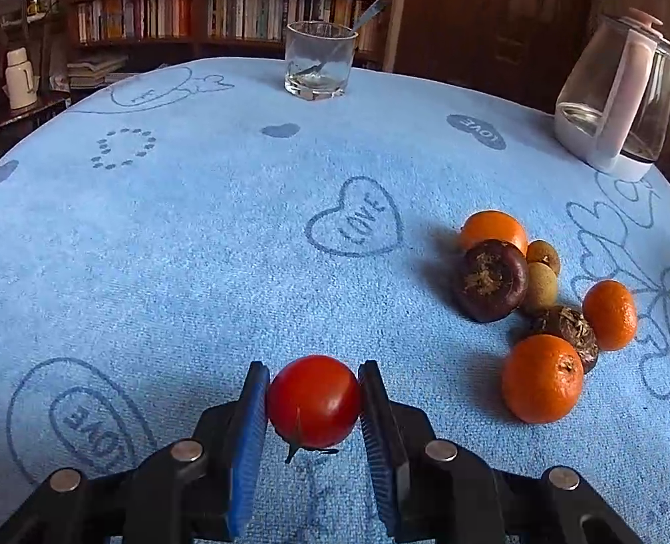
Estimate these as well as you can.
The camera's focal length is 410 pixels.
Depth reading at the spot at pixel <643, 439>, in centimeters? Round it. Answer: 16 centimeters
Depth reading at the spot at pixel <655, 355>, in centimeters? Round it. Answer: 20 centimeters
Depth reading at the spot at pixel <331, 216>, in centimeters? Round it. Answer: 25 centimeters
